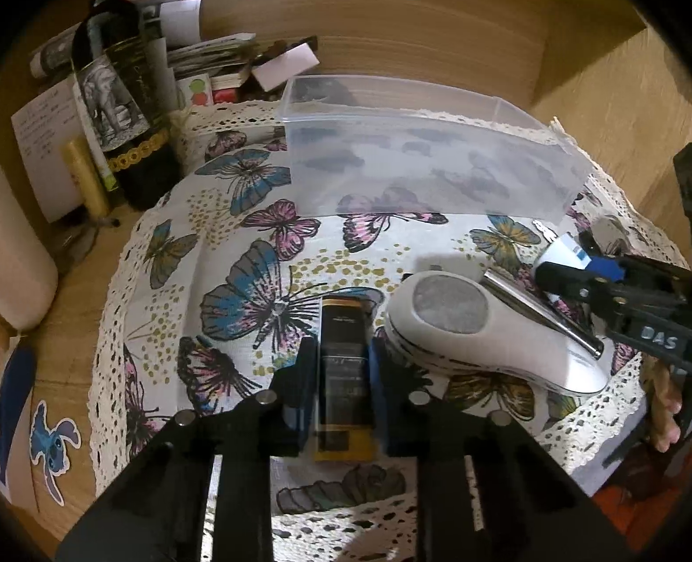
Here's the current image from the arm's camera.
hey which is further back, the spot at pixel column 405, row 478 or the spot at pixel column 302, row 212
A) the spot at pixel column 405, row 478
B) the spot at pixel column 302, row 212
B) the spot at pixel column 302, row 212
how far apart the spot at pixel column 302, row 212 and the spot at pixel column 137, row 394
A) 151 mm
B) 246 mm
A) 151 mm
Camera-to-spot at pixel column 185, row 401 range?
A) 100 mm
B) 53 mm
A) 100 mm
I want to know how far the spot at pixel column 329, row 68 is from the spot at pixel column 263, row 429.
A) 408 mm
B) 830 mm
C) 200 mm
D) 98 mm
A) 408 mm
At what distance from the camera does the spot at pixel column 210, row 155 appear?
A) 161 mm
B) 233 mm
B) 233 mm
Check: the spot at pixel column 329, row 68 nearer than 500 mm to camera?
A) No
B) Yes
B) Yes
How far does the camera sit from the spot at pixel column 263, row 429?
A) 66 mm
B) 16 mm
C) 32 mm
A) 66 mm
